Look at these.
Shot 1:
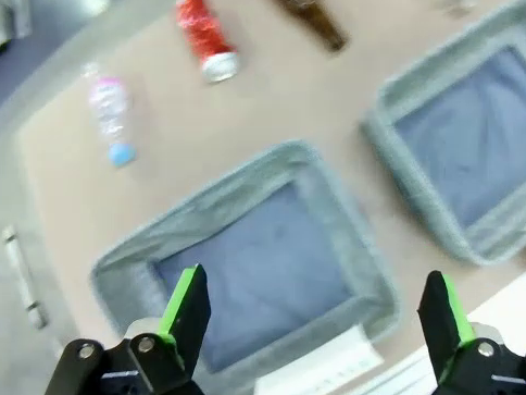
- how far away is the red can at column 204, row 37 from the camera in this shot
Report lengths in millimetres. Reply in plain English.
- Close to 494 millimetres.
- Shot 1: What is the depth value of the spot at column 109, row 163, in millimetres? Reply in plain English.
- I'd say 549 millimetres.
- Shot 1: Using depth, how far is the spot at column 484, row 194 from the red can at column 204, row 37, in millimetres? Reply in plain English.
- The distance is about 412 millimetres.
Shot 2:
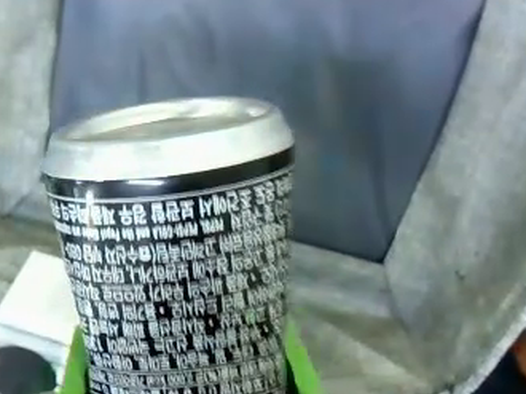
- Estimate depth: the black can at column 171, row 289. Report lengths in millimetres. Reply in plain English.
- Depth: 98 millimetres.
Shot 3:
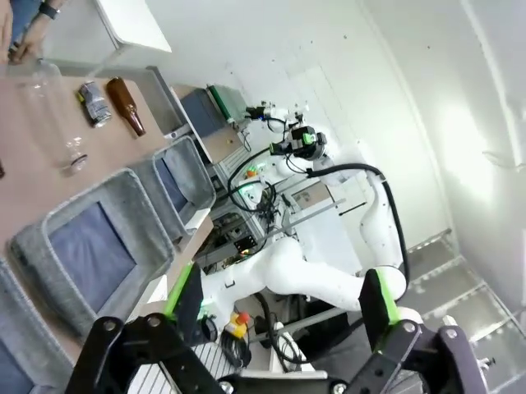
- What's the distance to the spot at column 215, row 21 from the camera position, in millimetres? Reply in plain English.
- Estimated at 3001 millimetres.
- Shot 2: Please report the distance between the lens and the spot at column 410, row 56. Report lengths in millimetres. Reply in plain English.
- The depth is 285 millimetres.
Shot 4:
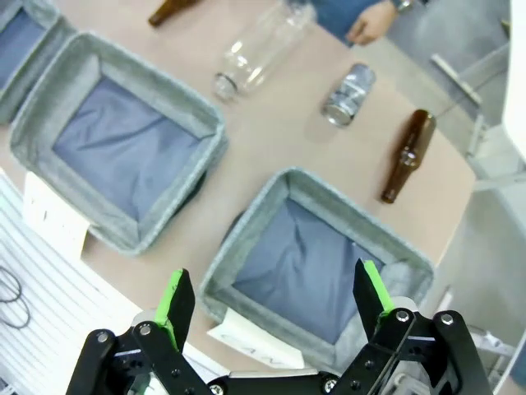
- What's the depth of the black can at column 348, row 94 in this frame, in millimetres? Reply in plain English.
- About 456 millimetres.
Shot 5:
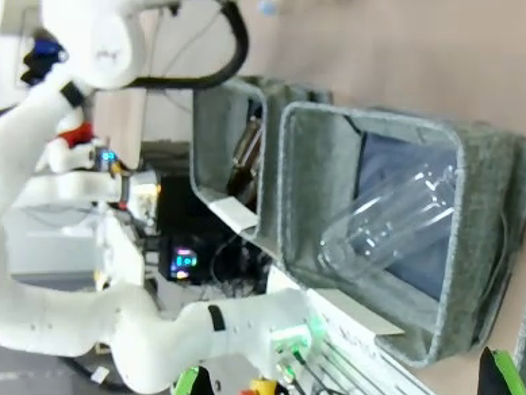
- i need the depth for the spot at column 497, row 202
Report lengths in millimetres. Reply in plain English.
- Roughly 383 millimetres from the viewpoint.
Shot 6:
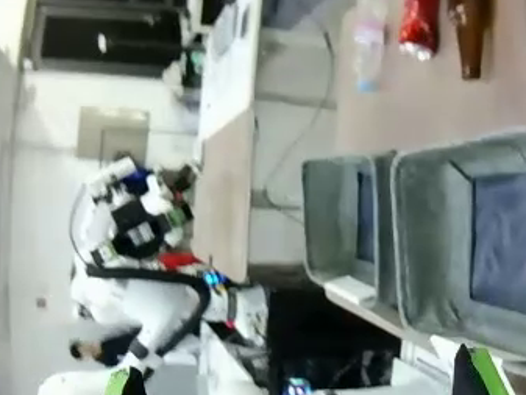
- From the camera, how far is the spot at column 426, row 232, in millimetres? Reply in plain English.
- Approximately 693 millimetres.
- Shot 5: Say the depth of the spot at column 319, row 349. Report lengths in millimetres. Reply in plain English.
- 918 millimetres, roughly.
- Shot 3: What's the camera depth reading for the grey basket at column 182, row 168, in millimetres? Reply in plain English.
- Estimated at 920 millimetres.
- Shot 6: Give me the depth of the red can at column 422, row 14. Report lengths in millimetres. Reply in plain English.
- The red can at column 422, row 14 sits about 787 millimetres away.
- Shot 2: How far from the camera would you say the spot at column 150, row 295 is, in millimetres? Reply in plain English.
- 98 millimetres.
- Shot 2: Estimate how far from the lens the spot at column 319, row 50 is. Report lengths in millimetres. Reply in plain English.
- Depth: 284 millimetres.
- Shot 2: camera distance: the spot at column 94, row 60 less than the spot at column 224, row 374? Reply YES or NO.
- NO
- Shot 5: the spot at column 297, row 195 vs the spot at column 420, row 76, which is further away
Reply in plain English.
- the spot at column 297, row 195
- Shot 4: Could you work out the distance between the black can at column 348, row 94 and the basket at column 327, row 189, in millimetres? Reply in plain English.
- Somewhere around 189 millimetres.
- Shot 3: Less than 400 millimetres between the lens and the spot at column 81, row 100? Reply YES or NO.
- NO
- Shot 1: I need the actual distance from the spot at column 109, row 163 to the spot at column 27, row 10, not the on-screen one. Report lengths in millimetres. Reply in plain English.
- It's about 2043 millimetres.
